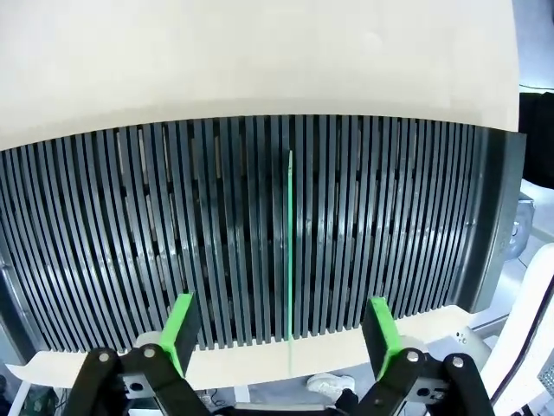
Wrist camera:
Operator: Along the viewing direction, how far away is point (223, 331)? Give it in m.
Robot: 0.235 meters
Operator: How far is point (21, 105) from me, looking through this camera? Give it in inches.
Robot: 6.4 inches
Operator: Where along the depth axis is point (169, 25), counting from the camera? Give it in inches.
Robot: 6.8 inches
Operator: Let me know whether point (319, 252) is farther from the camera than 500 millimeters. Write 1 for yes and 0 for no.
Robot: 0
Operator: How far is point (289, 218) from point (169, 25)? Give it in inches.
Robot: 6.2 inches
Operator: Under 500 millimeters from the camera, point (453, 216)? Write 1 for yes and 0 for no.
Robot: 1
